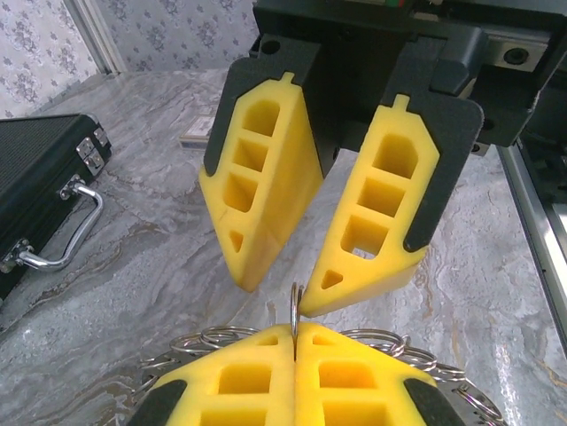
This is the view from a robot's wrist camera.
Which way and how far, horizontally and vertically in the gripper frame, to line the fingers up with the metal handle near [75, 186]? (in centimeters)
23.4 to the left, then 6.3 down
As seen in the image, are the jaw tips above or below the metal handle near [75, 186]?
below
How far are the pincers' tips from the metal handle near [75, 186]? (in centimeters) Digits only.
36.9
